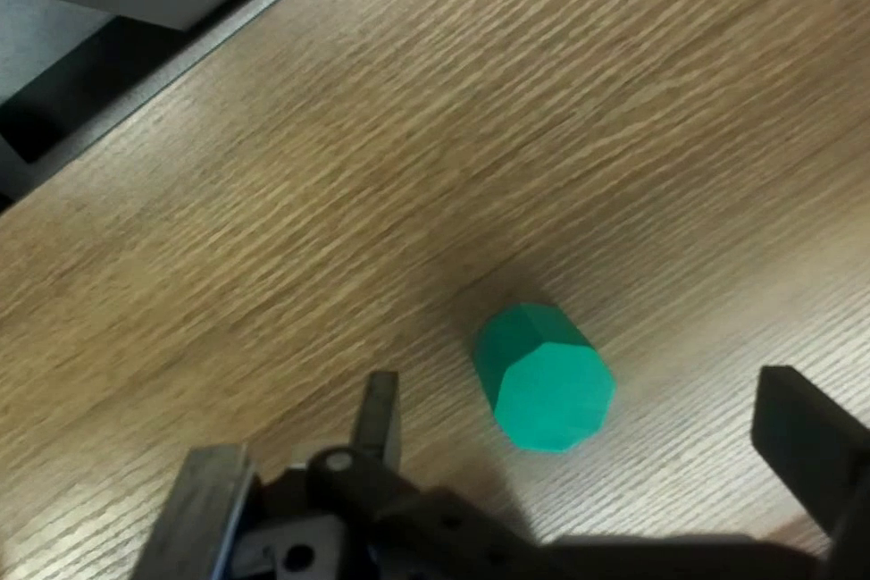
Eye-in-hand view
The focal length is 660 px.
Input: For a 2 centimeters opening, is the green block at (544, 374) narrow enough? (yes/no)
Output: no
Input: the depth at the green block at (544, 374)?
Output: 19.7 centimeters
